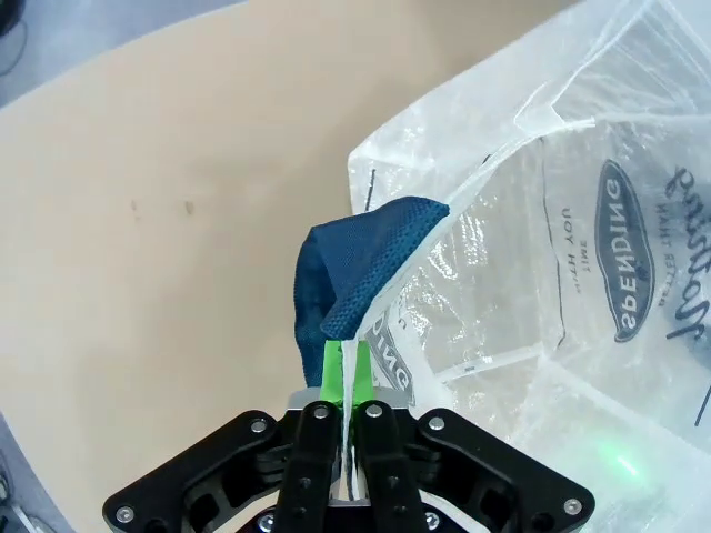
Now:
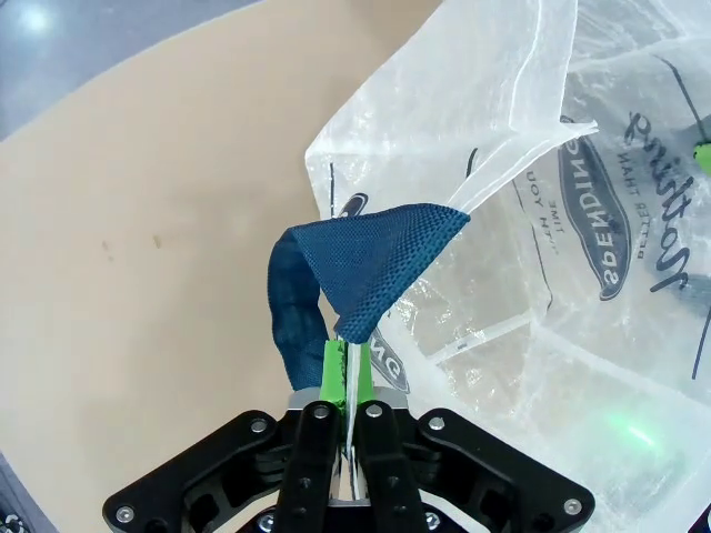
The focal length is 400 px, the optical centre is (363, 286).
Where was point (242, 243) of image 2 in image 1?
[269, 222]
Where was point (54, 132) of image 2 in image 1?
[91, 87]
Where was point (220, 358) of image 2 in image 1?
[232, 331]
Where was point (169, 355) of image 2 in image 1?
[181, 323]
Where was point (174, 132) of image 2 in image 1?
[214, 103]
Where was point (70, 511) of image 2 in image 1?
[59, 465]
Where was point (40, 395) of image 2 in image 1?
[44, 347]
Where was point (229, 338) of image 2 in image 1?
[243, 313]
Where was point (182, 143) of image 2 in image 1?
[221, 115]
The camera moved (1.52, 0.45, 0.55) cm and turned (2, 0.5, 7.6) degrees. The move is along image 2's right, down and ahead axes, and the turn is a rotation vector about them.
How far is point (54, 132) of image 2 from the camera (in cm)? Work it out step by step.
Same point in image 1: (91, 87)
Lens distortion: too large to triangulate
Depth by eye ≈ 31.2 cm
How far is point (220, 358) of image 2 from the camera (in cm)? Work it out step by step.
Same point in image 1: (232, 331)
Lens distortion: too large to triangulate
Depth by eye ≈ 36.7 cm
